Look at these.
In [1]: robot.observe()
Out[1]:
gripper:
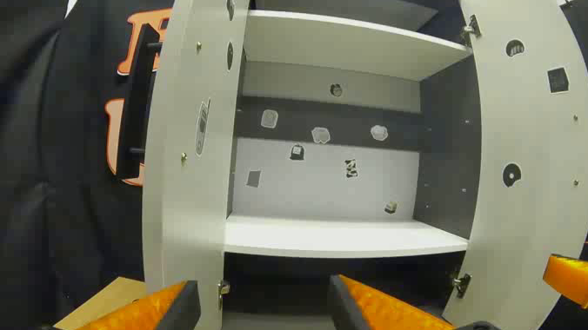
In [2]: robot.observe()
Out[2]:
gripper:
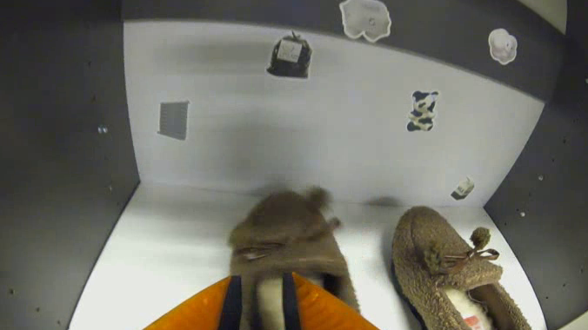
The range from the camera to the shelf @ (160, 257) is 8.8 inches.
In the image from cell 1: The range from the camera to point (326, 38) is 21.9 inches.
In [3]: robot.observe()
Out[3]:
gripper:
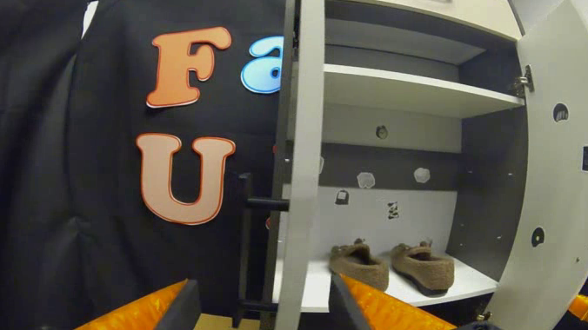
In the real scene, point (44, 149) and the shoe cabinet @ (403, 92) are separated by 39.9 inches, point to point.
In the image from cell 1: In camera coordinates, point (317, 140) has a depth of 28.6 inches.
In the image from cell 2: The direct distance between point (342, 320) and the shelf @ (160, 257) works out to 7.6 inches.
